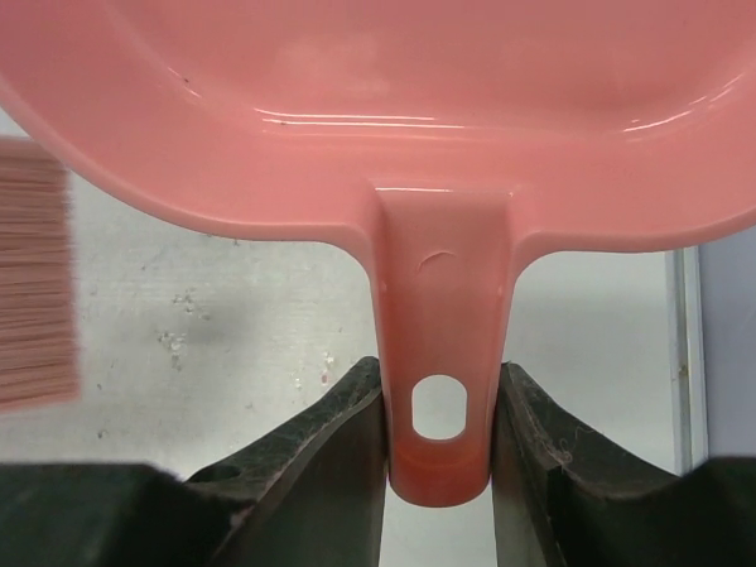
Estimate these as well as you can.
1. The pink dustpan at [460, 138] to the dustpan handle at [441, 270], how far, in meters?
Approximately 0.028m
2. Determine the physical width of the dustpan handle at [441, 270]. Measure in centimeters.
Approximately 2.4cm
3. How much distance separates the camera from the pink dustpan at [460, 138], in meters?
Approximately 0.107m
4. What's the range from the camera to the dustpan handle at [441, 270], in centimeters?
Approximately 10.0cm
